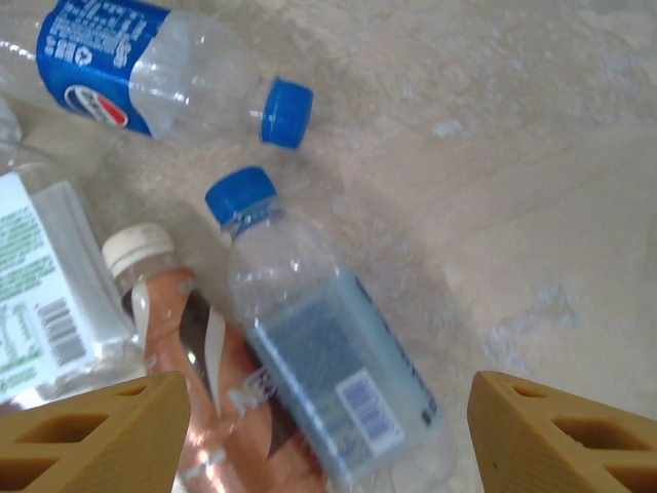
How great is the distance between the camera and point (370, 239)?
22.1cm

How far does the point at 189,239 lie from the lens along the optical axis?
0.725ft

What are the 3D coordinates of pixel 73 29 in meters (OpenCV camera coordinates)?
(-0.105, -0.089, 0.166)

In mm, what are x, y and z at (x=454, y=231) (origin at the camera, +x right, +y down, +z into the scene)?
(70, -7, 221)

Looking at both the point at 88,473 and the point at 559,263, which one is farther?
the point at 559,263

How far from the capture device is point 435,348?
0.219m

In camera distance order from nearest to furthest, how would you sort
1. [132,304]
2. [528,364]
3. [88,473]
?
[88,473], [132,304], [528,364]

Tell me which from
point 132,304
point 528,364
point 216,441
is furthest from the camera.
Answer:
point 528,364

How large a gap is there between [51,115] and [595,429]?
0.273m

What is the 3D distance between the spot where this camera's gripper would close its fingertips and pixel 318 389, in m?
0.076

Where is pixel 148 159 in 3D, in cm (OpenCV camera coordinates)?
(-9.8, -4.6, 22.2)

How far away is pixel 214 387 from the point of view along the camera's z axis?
167 mm

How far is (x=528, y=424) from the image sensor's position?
68 millimetres

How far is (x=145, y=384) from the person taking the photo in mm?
83

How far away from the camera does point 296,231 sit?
7.01 inches

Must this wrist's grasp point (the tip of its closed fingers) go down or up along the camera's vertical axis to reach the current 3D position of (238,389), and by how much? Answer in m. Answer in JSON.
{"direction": "down", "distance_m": 0.027}

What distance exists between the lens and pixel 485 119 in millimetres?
222

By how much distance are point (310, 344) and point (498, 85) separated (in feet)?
0.570

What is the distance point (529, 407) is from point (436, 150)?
172 mm

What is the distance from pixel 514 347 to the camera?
219mm

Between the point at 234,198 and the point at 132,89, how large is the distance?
0.200 feet

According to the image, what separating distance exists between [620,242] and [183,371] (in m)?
0.234

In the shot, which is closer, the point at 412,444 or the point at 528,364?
the point at 412,444

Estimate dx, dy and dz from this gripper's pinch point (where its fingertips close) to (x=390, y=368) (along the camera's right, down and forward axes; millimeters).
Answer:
(26, 18, 75)

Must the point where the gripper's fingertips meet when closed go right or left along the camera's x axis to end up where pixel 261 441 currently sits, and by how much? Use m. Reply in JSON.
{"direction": "left", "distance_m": 0.027}

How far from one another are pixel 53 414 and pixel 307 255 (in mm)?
112
